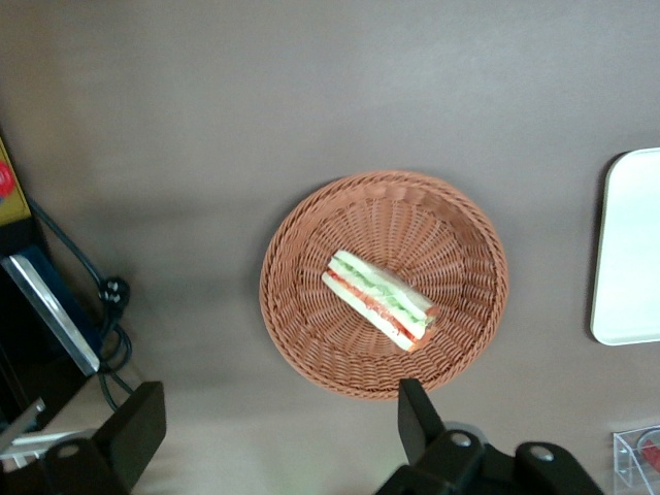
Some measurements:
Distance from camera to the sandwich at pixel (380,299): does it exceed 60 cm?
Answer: No.
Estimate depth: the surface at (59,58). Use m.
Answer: The camera is 0.441 m from the surface at (59,58).
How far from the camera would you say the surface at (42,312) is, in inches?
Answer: Maybe 16.6 in.
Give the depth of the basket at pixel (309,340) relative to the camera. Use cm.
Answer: 52.7 cm, roughly.
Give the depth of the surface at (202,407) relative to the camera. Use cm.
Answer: Close to 59.0 cm.
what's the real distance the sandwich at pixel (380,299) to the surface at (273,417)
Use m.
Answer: roughly 0.288 m
